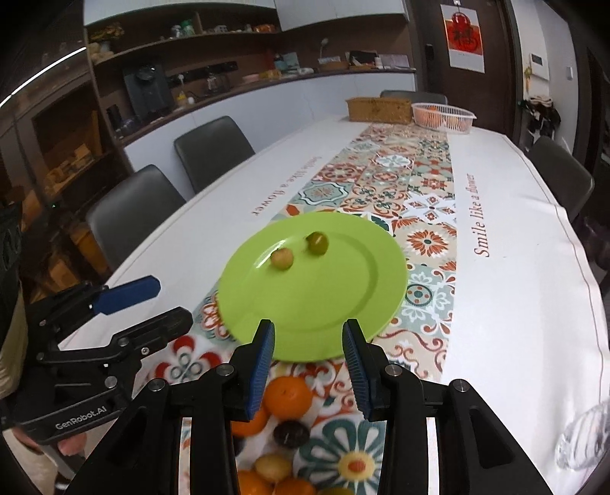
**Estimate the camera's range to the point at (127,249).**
66.5 centimetres.

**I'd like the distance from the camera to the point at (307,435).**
14.6 centimetres.

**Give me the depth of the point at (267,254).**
31.0 centimetres.

